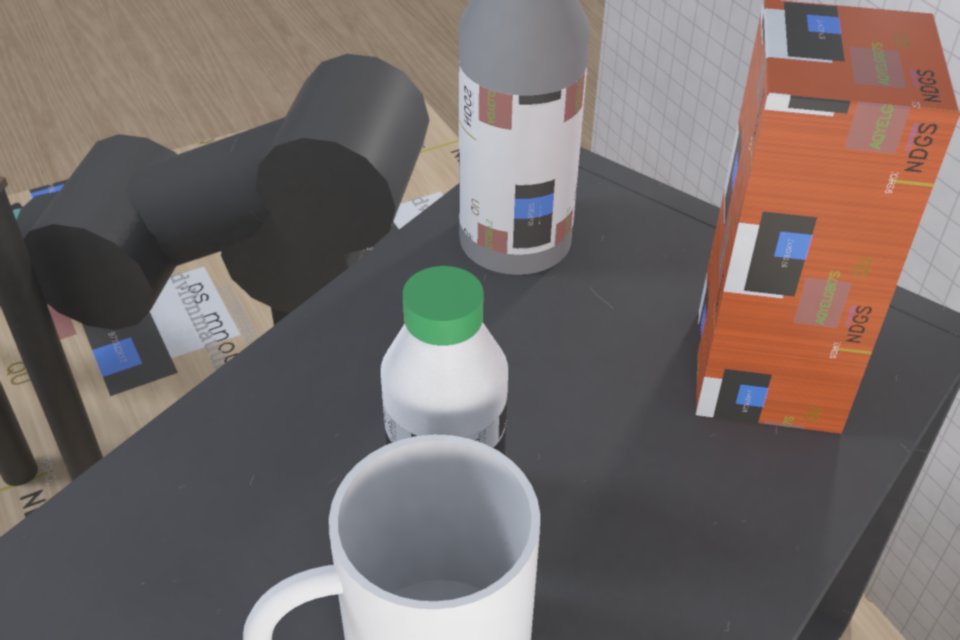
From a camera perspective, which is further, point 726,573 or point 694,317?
point 694,317

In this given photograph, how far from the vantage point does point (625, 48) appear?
1391mm

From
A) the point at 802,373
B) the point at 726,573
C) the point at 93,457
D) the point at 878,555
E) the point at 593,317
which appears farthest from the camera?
the point at 93,457

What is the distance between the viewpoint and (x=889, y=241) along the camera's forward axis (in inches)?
17.86

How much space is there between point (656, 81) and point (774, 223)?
3.071ft

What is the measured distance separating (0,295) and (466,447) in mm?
443

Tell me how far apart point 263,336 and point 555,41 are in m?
0.215

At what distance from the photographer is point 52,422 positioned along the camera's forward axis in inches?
31.79

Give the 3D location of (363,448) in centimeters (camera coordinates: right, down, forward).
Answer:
(-5.6, 6.2, 52.9)

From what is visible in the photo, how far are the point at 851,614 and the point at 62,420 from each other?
584mm

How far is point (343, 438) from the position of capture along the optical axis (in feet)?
1.751

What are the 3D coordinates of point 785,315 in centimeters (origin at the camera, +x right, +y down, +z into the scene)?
(13.6, -0.2, 49.1)

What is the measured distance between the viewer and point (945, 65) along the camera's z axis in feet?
1.416

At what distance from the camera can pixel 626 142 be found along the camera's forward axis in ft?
4.802

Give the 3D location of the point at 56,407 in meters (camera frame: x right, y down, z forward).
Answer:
(-0.306, 0.063, 0.795)

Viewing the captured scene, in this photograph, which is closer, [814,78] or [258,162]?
[814,78]

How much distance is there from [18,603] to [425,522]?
0.592 feet

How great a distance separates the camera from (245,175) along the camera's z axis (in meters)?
0.741

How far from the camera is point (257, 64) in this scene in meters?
2.479

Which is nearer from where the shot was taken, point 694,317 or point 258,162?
point 694,317

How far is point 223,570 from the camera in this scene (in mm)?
480

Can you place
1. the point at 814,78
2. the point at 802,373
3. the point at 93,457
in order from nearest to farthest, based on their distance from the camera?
the point at 814,78
the point at 802,373
the point at 93,457

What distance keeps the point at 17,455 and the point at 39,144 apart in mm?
1559
